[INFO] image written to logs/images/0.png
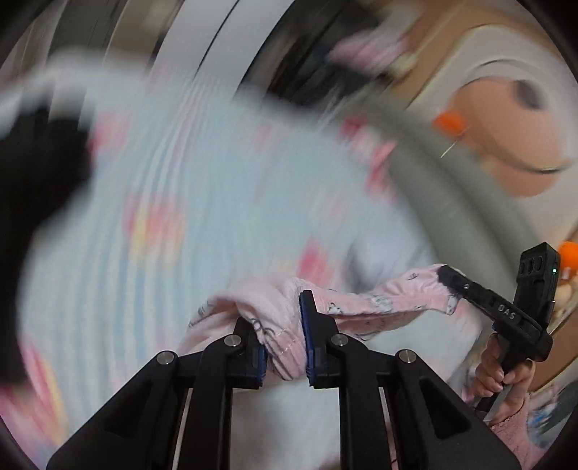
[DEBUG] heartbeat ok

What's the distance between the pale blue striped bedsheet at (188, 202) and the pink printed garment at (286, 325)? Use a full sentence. The 3D distance between the pale blue striped bedsheet at (188, 202) and the pink printed garment at (286, 325) comes to 36.4cm.
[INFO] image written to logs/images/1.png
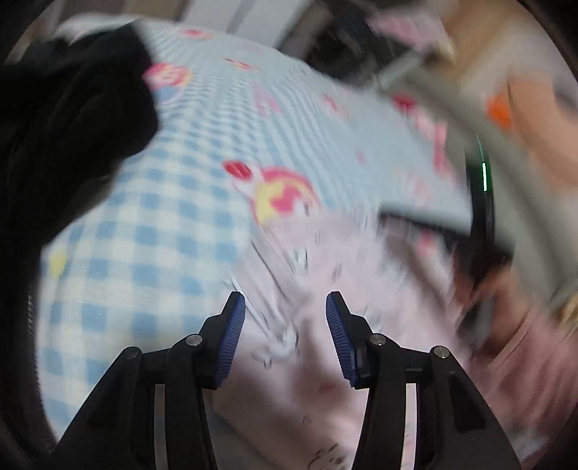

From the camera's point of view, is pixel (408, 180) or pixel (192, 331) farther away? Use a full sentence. Of pixel (192, 331) and pixel (408, 180), the one farther from the camera is pixel (408, 180).
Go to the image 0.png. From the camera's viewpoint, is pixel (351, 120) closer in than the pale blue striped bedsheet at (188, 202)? Nope
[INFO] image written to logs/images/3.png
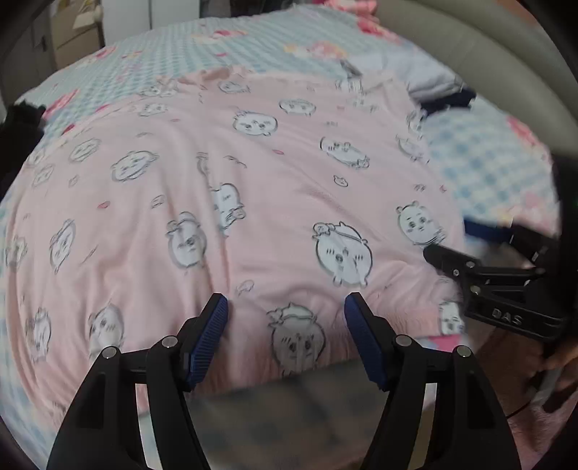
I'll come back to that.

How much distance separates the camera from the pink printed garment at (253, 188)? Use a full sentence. Along the camera's viewing axis, the pink printed garment at (253, 188) is 15.0cm out.
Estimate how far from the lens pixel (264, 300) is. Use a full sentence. Pixel (264, 300) lies at roughly 11.2cm from the camera.
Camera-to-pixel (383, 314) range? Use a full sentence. The camera is separated from pixel (383, 314) by 11.7cm.
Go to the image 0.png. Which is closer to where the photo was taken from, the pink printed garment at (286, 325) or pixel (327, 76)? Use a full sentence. Of the pink printed garment at (286, 325) and pixel (327, 76), the shallower in depth is the pink printed garment at (286, 325).
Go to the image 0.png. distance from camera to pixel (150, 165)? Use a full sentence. The picture puts pixel (150, 165) at a depth of 39.4cm.
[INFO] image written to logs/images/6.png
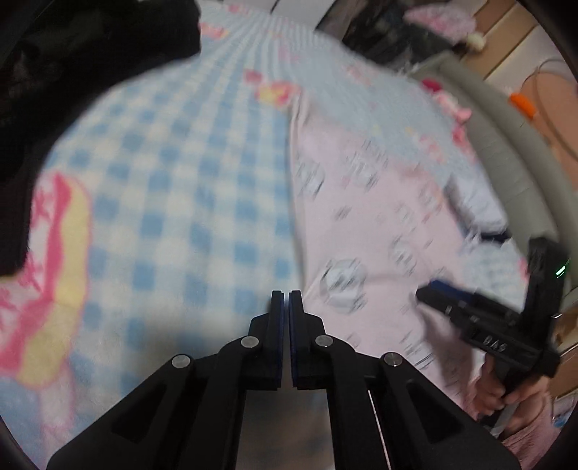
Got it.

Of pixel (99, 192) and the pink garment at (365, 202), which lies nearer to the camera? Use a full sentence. Of pixel (99, 192) and the pink garment at (365, 202), the one in front from the camera's view is pixel (99, 192).
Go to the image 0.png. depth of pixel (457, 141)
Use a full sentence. The distance from the camera to pixel (457, 141) is 77.1cm.
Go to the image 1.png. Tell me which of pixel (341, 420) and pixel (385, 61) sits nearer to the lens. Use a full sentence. Between pixel (341, 420) and pixel (385, 61), the one that comes first in depth is pixel (341, 420).
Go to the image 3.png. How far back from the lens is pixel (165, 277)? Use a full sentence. From the lens, pixel (165, 277) is about 11.2cm away.
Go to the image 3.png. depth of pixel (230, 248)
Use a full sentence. The estimated depth of pixel (230, 248) from the camera is 12.6cm.
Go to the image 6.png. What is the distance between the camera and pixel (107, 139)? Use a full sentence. In camera coordinates, pixel (107, 139) has a depth of 13.1cm.
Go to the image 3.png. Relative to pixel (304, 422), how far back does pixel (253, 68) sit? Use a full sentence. From the viewpoint, pixel (253, 68) is farther than pixel (304, 422) by approximately 21.0cm.
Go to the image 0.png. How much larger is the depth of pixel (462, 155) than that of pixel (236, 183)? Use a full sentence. Pixel (462, 155) is farther from the camera than pixel (236, 183) by 21.6cm.
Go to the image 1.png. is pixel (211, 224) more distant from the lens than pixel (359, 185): Nope
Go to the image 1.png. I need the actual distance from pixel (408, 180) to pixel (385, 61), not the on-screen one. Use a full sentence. A straight line from pixel (408, 180) to pixel (385, 61) would be 190.1cm long.
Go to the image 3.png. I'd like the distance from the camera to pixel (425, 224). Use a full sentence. The range from the camera to pixel (425, 224) is 15.1cm.
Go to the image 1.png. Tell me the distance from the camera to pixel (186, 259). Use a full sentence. The distance between the lens and pixel (186, 259) is 13.0cm.
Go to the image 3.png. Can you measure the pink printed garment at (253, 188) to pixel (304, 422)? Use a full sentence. Going straight from the pink printed garment at (253, 188) to pixel (304, 422) covers 14.8cm.
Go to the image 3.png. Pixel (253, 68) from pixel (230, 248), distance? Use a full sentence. Measured in 3D, the distance from pixel (253, 68) to pixel (230, 248) is 34.5cm.
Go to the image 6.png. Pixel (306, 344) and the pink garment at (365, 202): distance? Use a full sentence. The direct distance between pixel (306, 344) and the pink garment at (365, 202) works out to 13.3cm.
